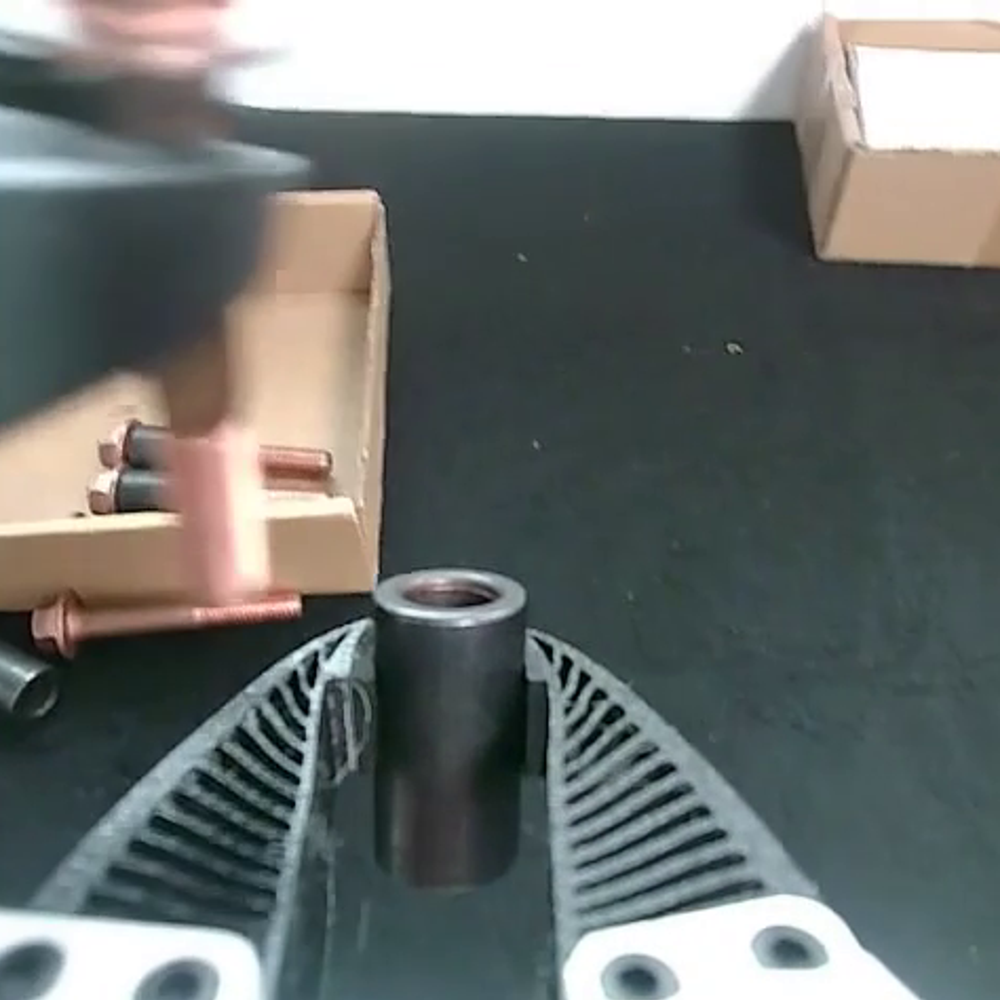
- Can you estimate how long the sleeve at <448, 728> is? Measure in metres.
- around 0.042 m
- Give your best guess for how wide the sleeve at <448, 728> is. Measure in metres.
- around 0.020 m
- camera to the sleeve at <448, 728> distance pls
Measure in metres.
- around 0.122 m
